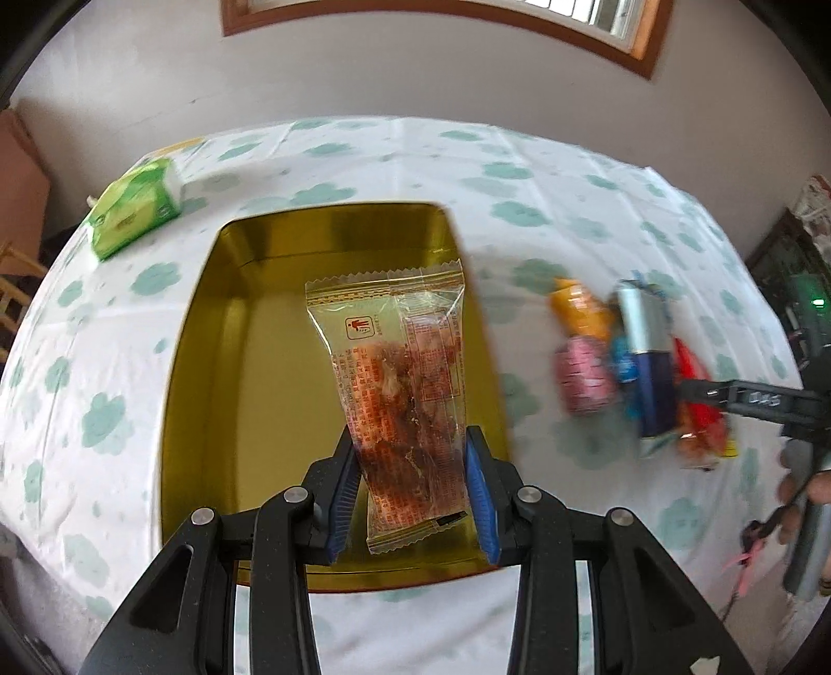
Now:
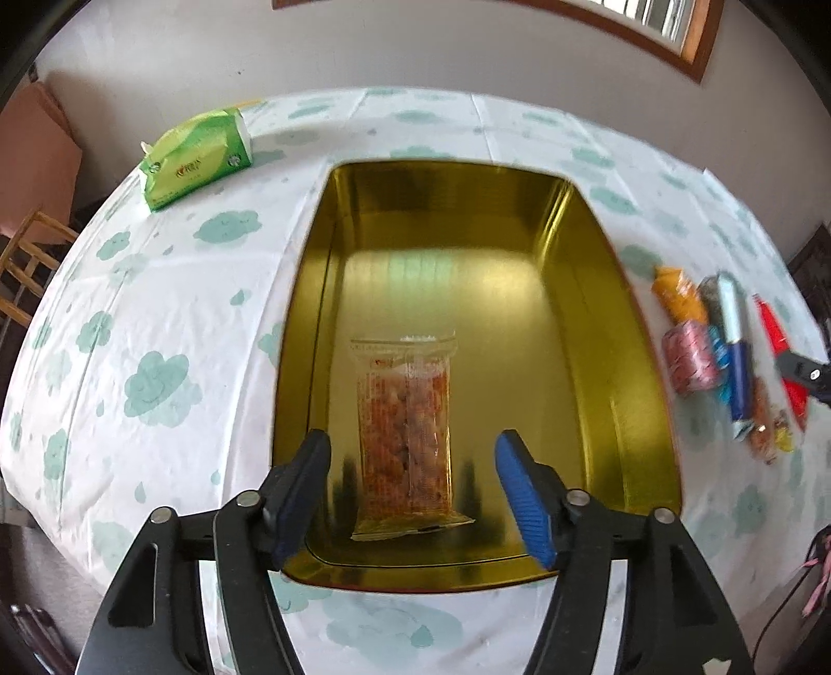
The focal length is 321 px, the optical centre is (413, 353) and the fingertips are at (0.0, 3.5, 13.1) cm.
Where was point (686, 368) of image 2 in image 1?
[574, 386]
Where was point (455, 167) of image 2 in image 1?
[338, 210]
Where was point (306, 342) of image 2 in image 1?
[197, 390]
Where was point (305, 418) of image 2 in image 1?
[200, 450]
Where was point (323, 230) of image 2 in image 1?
[216, 284]
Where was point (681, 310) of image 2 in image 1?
[577, 324]
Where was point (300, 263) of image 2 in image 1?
[185, 321]
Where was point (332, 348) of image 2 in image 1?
[237, 388]
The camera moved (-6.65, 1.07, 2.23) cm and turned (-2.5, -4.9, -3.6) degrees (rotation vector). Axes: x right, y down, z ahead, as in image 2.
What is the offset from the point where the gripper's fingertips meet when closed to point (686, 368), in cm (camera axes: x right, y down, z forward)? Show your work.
In image 1: (574, 386)
Lens distortion: too large to triangulate
Depth ≈ 16.2 cm
Right of the camera ≈ 18.9 cm
Down from the camera ≈ 1.0 cm
Offset = (right, down, depth) − fingertips = (18.9, 1.0, 16.2) − (0.0, 3.5, 13.1) = (18.9, -2.5, 3.1) cm
Between the fingers? no
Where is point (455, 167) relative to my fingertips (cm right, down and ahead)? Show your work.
In image 1: (338, 210)
Lens distortion: too large to triangulate
Depth ≈ 19.2 cm
Right of the camera ≈ 2.9 cm
Down from the camera ≈ -12.7 cm
Offset = (right, down, depth) − fingertips = (2.9, -12.7, 19.2) − (0.0, 3.5, 13.1) = (2.9, -16.2, 6.1) cm
Between the fingers? no
